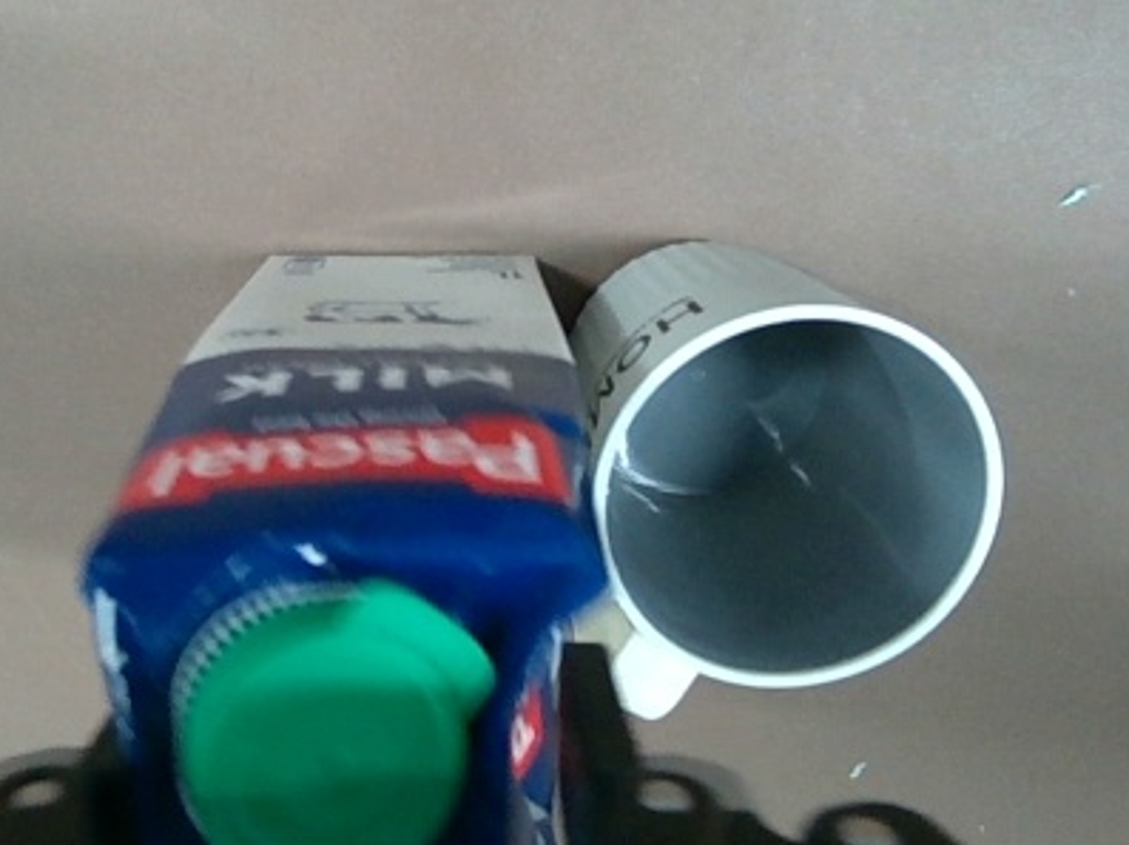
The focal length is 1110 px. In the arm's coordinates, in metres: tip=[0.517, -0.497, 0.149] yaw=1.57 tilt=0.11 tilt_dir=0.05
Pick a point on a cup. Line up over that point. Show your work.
Cup: at (789, 502)
Where the gripper would land: (377, 742)
Error right in the image ≈ 0.097 m
Error up in the image ≈ -0.007 m (measured in the arm's xy plane; from this camera angle, the point appears above the landing spot)
Image right, in the arm's axes = (cos(yaw), sin(yaw)) = (cos(1.57), sin(1.57)) = (0.001, 1.000)
Image up, in the arm's axes = (-sin(yaw), cos(yaw)) = (-1.000, 0.001)
Move = error right × image right + error up × image up = 0.097 × (0.001, 1.000) + (-0.007) × (-1.000, 0.001) = (0.007, 0.097) m
New position = tip + move = (0.517, -0.497) + (0.007, 0.097) = (0.524, -0.400) m
Length of the move = √(0.007² + 0.097²) = 0.097 m
Lined up already (within 0.02 m)? 0.097 ≥ 0.02, so no
